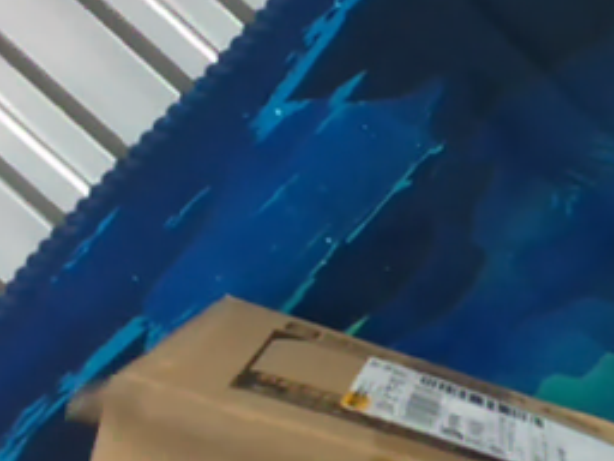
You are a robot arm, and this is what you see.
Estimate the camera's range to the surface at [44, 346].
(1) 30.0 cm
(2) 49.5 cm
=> 2
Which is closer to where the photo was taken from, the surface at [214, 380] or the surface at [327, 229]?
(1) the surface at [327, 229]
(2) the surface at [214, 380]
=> 2
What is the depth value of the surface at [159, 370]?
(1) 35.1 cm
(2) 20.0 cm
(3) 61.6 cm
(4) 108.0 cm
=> 1
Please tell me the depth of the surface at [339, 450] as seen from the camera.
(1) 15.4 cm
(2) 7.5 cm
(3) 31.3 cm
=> 3
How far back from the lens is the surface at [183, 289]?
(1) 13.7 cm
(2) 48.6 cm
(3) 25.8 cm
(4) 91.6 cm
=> 2
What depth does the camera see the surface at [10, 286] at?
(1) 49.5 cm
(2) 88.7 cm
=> 1
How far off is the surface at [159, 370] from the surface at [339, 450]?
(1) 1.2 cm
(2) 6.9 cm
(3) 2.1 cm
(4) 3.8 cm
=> 2
